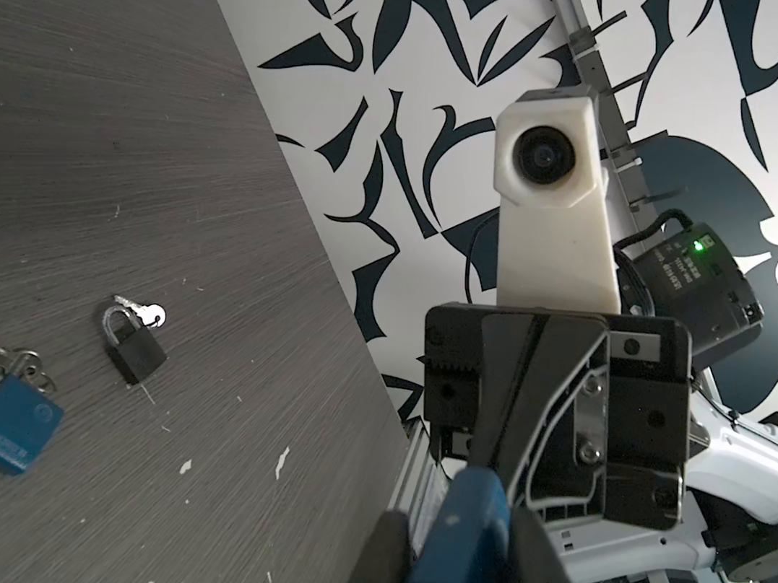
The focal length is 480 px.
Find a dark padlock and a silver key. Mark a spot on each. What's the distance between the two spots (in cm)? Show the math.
Dark padlock: pixel (135, 353), depth ≈ 33.8 cm
Silver key: pixel (149, 311), depth ≈ 36.8 cm
Gap in the image plane ≈ 2.6 cm
Depth gap = 36.8 − 33.8 = 3.0 cm
Straight-line distance = √(gap in the image plane² + depth gap²) = √(2.6² + 3.0²) = 4.0 cm
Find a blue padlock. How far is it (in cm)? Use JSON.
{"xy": [10, 428], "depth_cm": 24.8}
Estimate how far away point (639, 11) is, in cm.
66.7
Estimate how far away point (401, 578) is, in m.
0.070
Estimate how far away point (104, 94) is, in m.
0.410
